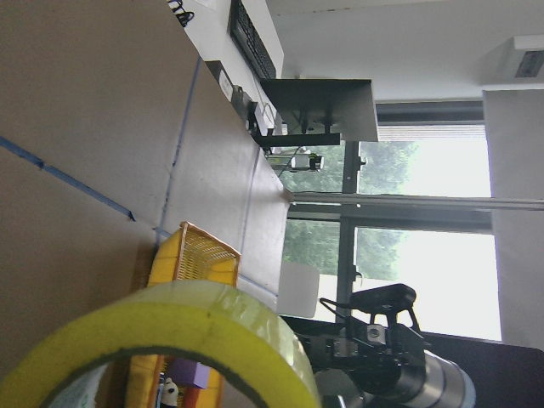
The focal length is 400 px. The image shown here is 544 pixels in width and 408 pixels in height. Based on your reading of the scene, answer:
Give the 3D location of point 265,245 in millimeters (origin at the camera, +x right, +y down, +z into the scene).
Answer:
(-23, 132, 1346)

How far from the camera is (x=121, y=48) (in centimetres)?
62.5

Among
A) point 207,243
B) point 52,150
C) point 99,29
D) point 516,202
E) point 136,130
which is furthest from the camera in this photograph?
point 516,202

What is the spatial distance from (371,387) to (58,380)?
45.9cm

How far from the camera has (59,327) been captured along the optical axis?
531 millimetres

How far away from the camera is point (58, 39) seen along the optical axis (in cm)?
50.9

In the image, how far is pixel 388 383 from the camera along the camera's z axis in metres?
0.482

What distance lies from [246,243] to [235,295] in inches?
40.93

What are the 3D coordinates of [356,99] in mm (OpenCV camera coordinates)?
(253, -321, 1190)

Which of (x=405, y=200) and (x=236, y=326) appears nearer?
(x=236, y=326)

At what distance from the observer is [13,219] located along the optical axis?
1.507 ft

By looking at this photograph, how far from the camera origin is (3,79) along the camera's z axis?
0.441 m

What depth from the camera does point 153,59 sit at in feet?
2.312

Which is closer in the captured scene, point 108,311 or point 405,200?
point 108,311

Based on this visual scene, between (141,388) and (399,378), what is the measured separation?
1.313 feet

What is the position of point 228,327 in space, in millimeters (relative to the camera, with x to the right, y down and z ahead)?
(-13, 35, 114)

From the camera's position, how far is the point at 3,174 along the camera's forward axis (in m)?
0.446

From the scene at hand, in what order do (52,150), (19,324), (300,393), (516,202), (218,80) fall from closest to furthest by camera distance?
(300,393) → (19,324) → (52,150) → (218,80) → (516,202)

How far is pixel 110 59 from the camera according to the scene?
1.974 ft

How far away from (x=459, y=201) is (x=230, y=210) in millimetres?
860

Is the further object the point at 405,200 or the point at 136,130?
the point at 405,200

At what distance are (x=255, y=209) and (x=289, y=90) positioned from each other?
14.77 inches
